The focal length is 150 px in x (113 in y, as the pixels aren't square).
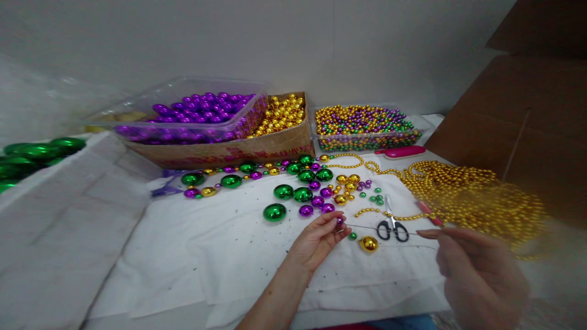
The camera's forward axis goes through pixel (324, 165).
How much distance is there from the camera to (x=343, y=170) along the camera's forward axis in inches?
20.54

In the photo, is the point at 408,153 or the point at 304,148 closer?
the point at 304,148

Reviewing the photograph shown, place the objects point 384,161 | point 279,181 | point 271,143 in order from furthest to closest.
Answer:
point 384,161
point 279,181
point 271,143

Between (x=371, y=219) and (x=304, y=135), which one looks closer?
(x=371, y=219)

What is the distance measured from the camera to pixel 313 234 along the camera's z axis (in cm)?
26.3

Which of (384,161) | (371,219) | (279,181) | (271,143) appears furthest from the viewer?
(384,161)

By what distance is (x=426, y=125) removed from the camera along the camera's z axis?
1.797ft

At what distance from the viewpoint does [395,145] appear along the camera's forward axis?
596 mm

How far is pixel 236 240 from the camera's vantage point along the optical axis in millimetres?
349

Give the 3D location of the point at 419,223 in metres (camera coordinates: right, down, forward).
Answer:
(0.236, 0.192, 0.366)

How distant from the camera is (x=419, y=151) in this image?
0.576 meters

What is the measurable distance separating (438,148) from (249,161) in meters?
0.697

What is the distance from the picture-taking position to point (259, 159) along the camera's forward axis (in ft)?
1.703

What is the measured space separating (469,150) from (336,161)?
0.424 m

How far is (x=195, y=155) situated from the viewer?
1.479ft

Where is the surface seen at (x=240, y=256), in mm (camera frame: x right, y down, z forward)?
(-184, 267, 324)

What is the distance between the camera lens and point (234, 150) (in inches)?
17.09

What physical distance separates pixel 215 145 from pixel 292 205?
0.307 meters

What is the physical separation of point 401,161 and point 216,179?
0.670 m

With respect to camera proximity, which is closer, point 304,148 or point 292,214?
point 292,214

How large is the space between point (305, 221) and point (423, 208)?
1.018 feet

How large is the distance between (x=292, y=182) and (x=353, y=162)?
244mm

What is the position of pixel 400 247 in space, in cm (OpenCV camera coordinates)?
(16.9, 24.1, 32.5)
